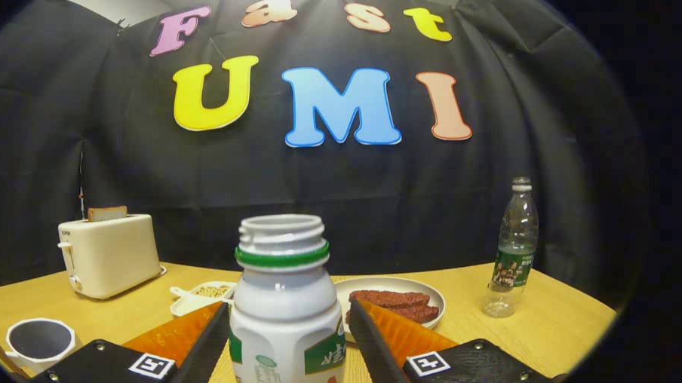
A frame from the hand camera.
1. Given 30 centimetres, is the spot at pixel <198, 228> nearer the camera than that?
no
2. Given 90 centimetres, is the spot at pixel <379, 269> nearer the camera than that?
yes
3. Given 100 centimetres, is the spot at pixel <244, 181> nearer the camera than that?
yes
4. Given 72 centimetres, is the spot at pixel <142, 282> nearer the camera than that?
yes
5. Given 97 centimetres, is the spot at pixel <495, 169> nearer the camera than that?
yes
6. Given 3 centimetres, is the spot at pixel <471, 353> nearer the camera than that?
no
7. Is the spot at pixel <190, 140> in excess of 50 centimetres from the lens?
yes
